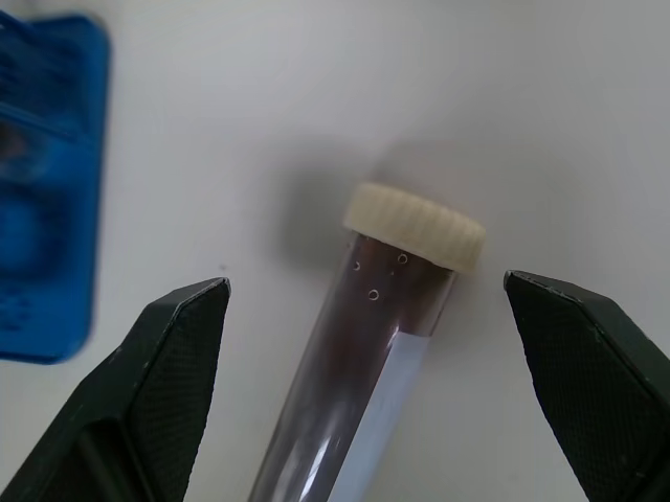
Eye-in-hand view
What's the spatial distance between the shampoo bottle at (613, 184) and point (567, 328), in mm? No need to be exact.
not in frame
